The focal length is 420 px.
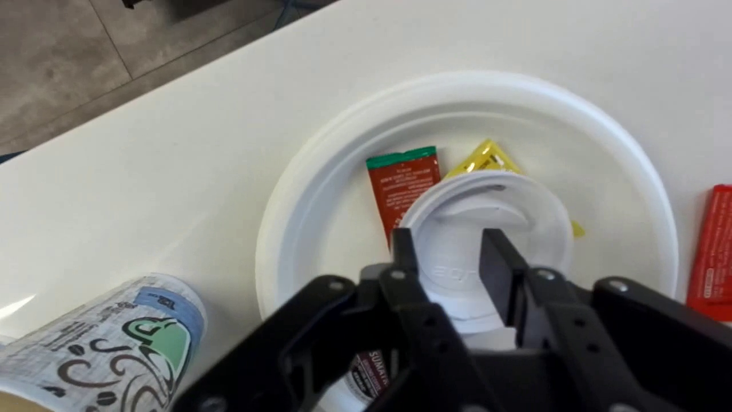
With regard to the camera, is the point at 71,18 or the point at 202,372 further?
the point at 71,18

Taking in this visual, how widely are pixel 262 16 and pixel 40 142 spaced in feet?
2.38

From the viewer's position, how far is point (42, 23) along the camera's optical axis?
1075 mm

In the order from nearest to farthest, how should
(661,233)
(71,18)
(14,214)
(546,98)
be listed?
(546,98) < (661,233) < (14,214) < (71,18)

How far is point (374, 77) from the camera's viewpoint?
8.67 inches

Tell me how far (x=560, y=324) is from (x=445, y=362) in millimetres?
31

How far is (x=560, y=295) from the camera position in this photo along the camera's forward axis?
11.5 cm

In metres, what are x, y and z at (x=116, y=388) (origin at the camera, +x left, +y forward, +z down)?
(0.099, 0.165, 0.071)

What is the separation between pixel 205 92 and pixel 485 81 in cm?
14.6

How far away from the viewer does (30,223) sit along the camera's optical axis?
0.823 feet

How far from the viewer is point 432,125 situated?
0.22 metres

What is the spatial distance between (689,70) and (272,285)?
247mm

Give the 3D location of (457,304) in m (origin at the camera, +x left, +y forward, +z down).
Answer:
(-0.048, 0.224, 0.052)

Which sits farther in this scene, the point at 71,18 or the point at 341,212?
the point at 71,18

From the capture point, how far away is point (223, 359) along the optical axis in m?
0.09

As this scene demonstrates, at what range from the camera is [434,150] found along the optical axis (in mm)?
222

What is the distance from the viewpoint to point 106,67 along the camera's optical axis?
110.2 centimetres
